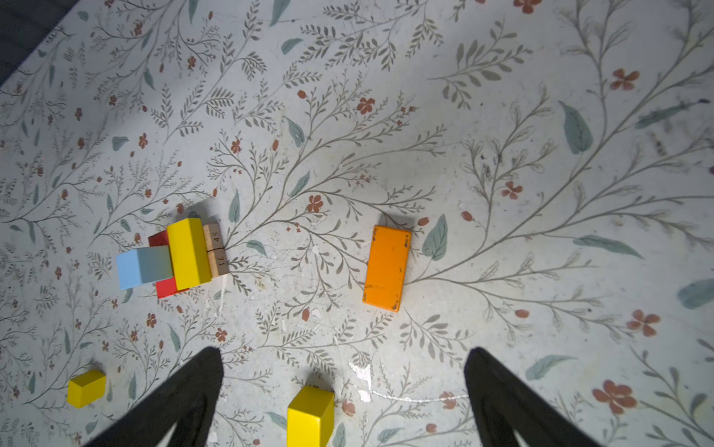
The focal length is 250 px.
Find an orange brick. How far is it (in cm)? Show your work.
Location: (390, 241)
Edge pixels: (368, 265), (405, 271)
Span in pixels = √((405 - 368)² + (271 - 265)²) = 37 px
Actual span ≈ 2.8 cm
Depth = focal length × actual span / span in pixels = 250 × 2.8 / 37 = 18.9 cm
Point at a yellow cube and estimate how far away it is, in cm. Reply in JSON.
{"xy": [85, 390], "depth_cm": 29.9}
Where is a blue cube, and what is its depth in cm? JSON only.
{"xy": [142, 264], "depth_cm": 21.9}
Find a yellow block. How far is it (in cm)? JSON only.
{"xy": [311, 408], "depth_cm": 19.8}
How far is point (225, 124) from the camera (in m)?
0.262
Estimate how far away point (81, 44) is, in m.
0.350
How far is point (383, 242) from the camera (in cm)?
19.1
